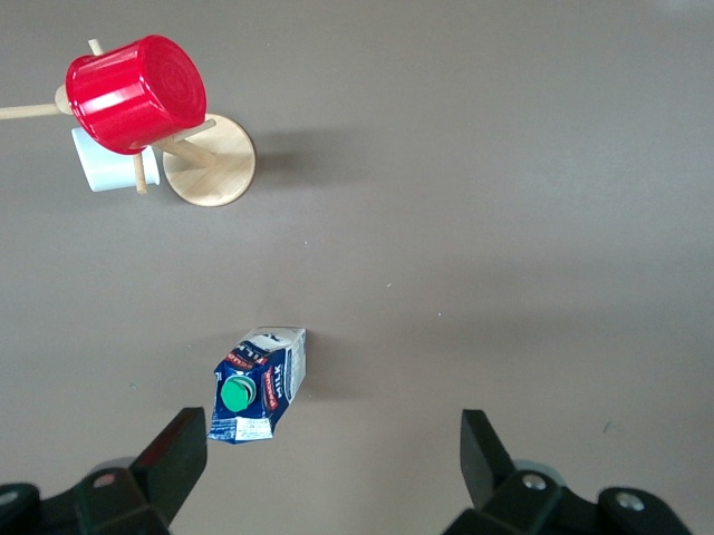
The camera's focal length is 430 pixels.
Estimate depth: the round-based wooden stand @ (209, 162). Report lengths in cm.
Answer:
57.7
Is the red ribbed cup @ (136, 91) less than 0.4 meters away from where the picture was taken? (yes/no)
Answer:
Yes.
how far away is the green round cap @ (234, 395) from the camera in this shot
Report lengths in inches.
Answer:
16.8
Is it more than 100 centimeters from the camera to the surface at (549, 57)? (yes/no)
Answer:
No.
